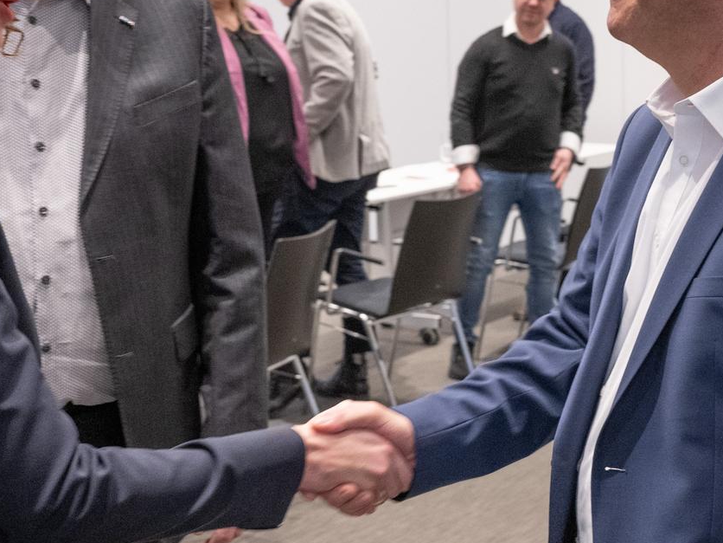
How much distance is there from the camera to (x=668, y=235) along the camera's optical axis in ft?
4.89

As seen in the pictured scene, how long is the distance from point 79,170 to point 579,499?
0.81 meters

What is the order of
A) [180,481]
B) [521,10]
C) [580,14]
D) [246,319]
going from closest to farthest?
1. [180,481]
2. [246,319]
3. [521,10]
4. [580,14]

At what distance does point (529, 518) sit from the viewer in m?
4.46

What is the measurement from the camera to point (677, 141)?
1.53 meters

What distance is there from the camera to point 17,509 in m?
1.21

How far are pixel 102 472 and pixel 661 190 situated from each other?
0.69 meters

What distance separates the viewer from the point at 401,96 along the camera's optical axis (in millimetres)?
10146

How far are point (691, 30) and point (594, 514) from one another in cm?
52

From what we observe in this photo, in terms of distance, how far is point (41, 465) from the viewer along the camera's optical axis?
1.22 meters

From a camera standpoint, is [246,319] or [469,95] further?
[469,95]

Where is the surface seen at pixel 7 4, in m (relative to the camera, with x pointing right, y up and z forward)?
(-0.36, 0.27, 1.42)

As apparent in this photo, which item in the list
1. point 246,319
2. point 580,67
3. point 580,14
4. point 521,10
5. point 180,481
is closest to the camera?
point 180,481

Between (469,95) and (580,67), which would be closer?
(469,95)

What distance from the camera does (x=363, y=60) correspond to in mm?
6060

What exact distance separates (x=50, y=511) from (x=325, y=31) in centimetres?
484

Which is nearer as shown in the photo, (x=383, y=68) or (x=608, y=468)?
(x=608, y=468)

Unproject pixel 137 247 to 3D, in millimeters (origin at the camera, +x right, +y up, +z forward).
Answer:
(-307, 33, 1922)

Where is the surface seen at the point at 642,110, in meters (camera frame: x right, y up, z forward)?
(0.34, 0.20, 1.70)

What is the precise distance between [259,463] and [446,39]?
8692mm

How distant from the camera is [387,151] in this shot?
6152 millimetres

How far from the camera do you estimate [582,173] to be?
8749 millimetres

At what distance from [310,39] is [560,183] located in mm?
1350
